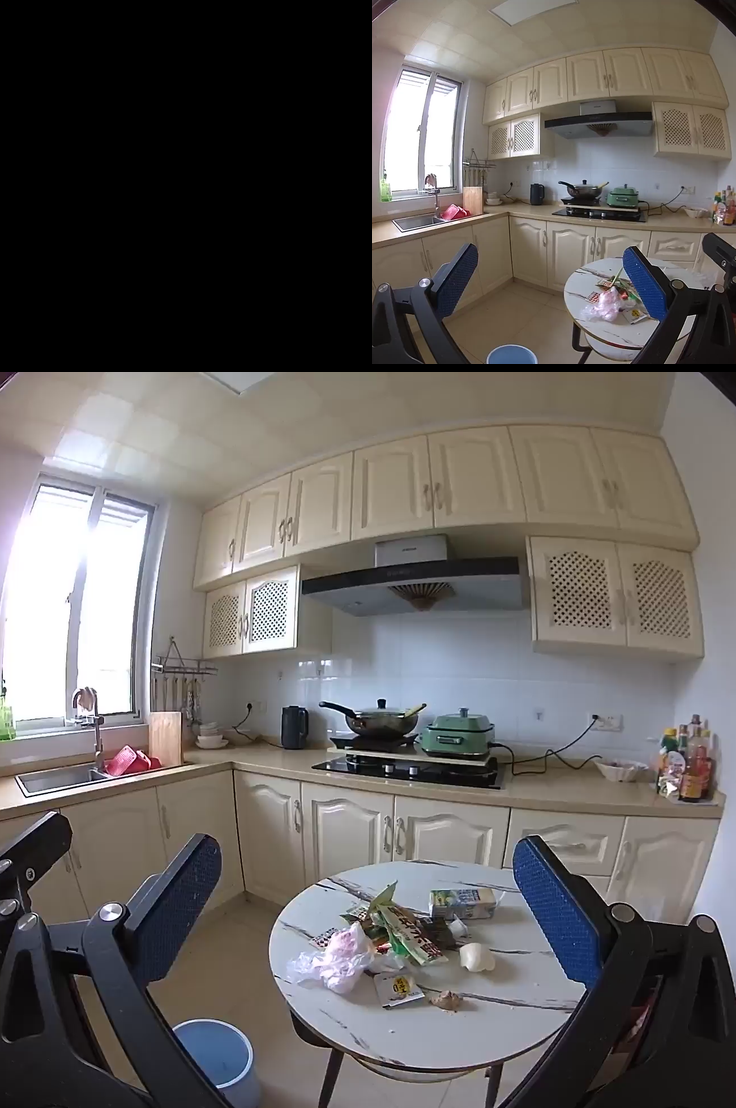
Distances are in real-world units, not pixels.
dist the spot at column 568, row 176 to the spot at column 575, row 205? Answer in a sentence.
A string stretched from the spot at column 568, row 176 to the spot at column 575, row 205 would measure 55 centimetres.
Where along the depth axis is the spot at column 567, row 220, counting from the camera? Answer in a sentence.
In this image, the depth of the spot at column 567, row 220 is roughly 139 centimetres.
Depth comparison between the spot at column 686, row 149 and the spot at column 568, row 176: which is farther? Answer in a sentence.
Given the spot at column 686, row 149 and the spot at column 568, row 176, the farther one from the lens is the spot at column 568, row 176.
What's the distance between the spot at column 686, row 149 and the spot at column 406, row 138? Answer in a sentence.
The distance of the spot at column 686, row 149 from the spot at column 406, row 138 is about 264 centimetres.
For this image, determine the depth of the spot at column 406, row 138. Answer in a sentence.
In camera coordinates, the spot at column 406, row 138 has a depth of 125 centimetres.
